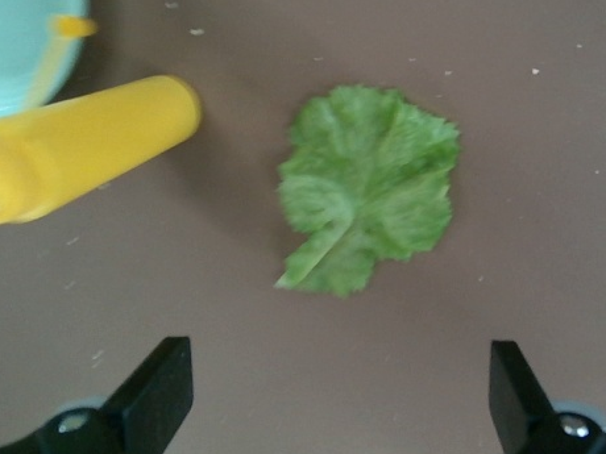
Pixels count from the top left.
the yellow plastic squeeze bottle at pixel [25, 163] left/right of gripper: Left.
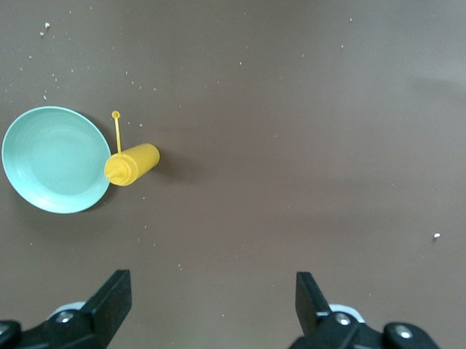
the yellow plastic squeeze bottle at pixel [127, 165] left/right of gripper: Left.
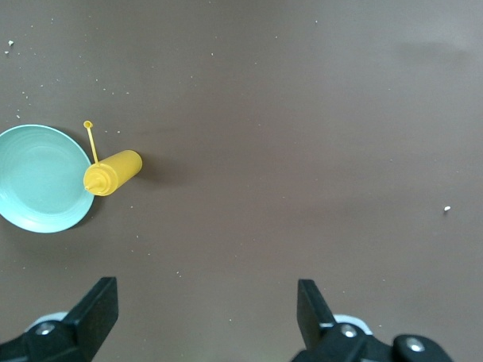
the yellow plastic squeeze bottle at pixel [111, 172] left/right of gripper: Left.
